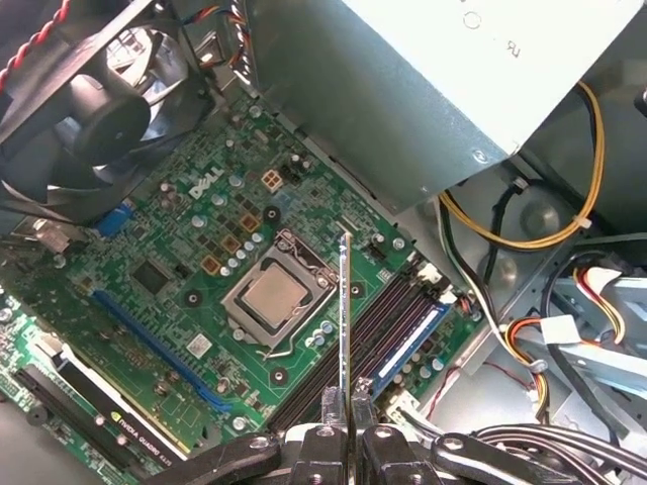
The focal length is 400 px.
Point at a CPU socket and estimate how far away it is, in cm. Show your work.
Location: (290, 283)
Opposite edges: (245, 334), (313, 254)
Size in the image = sqrt((313 - 245)^2 + (334 - 254)^2) = 105 px
True size ≈ 6.8 cm
Depth = focal length * true size / size in the image = 400 * 6.8 / 105 = 25.9 cm
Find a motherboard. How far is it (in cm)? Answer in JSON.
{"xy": [189, 308], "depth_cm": 26.0}
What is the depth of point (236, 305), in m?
0.258
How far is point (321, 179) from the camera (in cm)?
27.3
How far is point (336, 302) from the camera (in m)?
0.268
